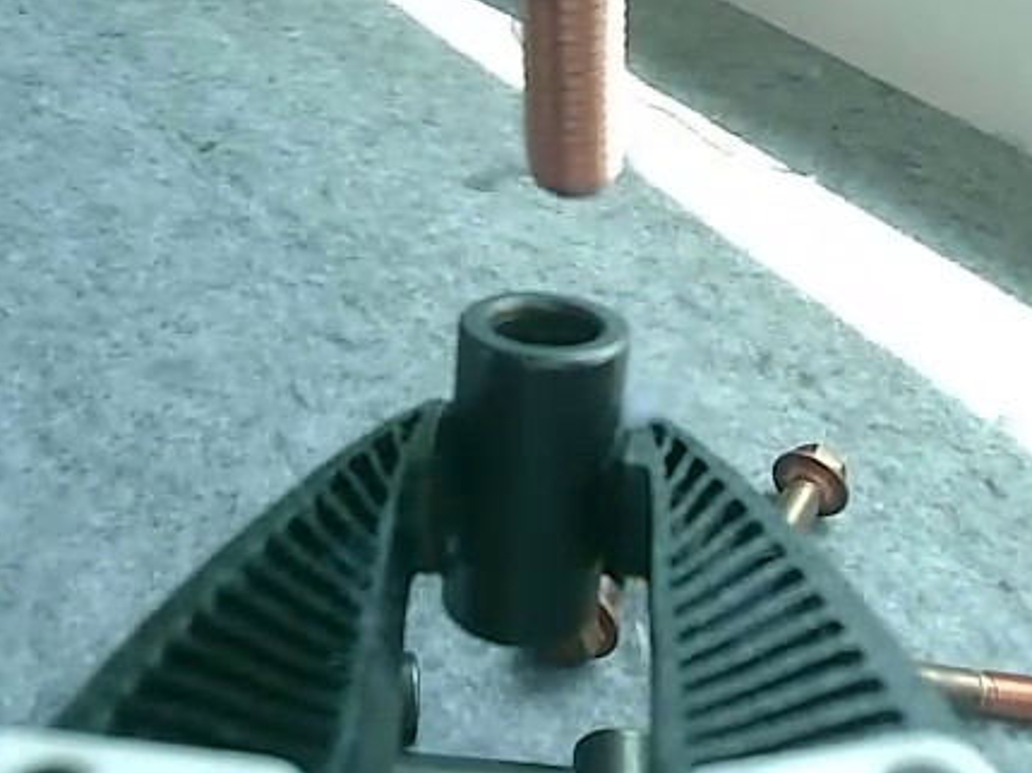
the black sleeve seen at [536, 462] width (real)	2.0 centimetres.
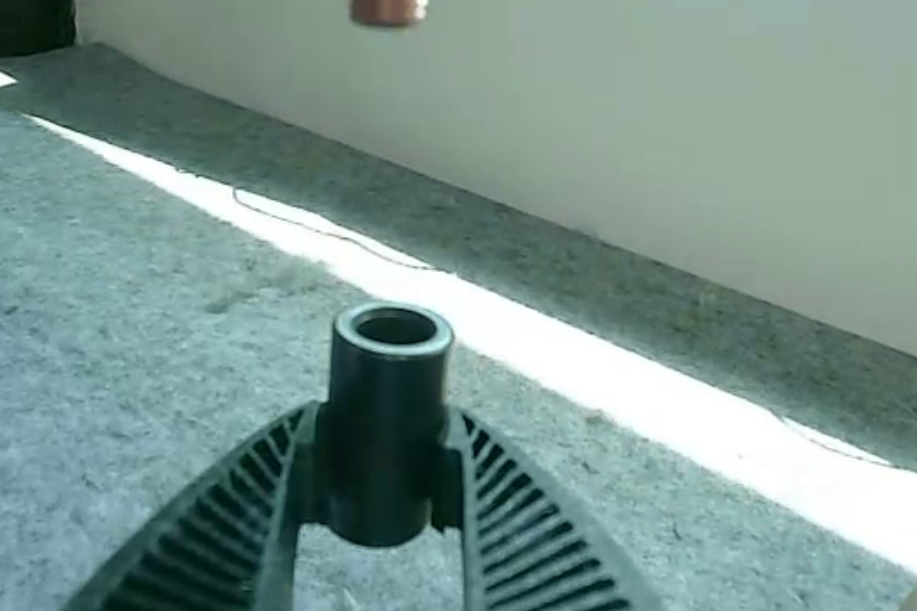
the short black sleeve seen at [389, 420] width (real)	1.8 centimetres.
